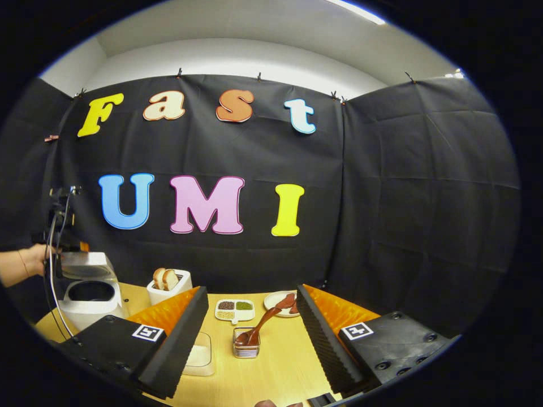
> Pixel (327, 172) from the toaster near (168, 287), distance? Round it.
Pixel (327, 172) and the toaster near (168, 287) sit about 102 centimetres from each other.
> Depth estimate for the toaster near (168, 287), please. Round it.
Looking through the camera, the toaster near (168, 287) is about 51 centimetres away.
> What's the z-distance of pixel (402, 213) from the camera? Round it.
From the lens, pixel (402, 213) is about 71 centimetres away.
